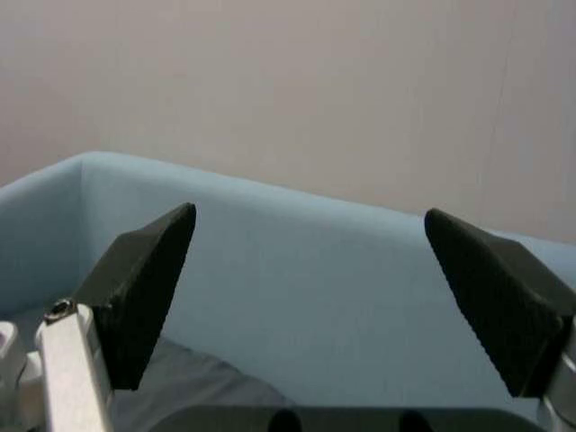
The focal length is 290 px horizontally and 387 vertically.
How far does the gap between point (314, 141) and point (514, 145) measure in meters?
0.45

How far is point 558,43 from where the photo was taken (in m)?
0.58

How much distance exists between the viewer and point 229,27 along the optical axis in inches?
31.89

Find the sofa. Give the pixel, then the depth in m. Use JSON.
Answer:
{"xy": [297, 271], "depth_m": 0.693}

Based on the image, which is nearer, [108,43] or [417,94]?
[417,94]

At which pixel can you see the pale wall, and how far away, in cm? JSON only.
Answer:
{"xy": [288, 81], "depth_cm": 77.2}

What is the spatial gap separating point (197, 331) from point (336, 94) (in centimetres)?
61.2

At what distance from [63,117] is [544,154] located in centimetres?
148.4

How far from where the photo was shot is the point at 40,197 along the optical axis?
856 millimetres

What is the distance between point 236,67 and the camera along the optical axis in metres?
0.82

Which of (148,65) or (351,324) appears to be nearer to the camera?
(351,324)

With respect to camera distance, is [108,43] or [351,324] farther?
[108,43]

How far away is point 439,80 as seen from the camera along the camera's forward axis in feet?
2.16

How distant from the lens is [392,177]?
0.71m

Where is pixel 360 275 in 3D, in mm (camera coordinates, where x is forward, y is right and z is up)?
(639, 165, -96)

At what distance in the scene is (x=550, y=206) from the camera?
618 mm

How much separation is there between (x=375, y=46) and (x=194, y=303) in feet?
2.26

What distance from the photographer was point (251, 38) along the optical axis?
2.596ft

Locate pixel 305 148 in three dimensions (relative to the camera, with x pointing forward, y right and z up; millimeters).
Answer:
(777, 53, 138)
